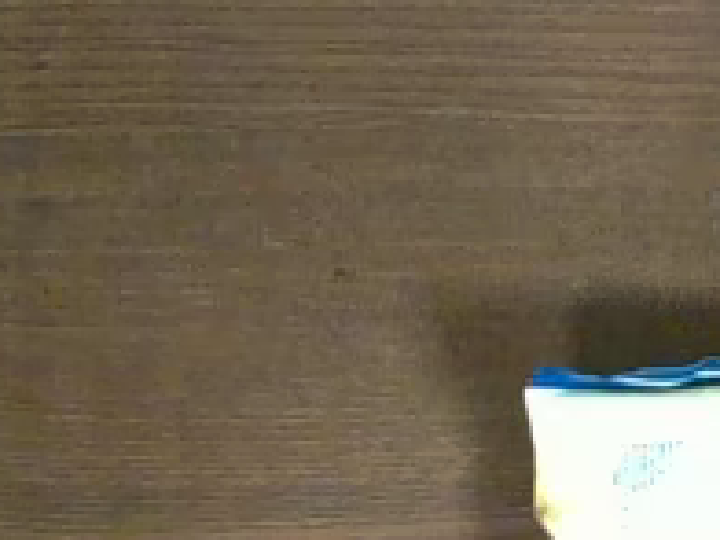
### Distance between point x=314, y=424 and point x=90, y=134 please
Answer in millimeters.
135 millimeters

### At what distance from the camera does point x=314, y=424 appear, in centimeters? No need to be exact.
42 centimeters

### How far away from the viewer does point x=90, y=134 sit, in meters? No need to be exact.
0.44 meters

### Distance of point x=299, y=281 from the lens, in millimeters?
430 millimeters

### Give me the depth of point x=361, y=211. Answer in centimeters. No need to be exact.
44 centimeters

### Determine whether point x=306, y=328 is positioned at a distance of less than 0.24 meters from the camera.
no

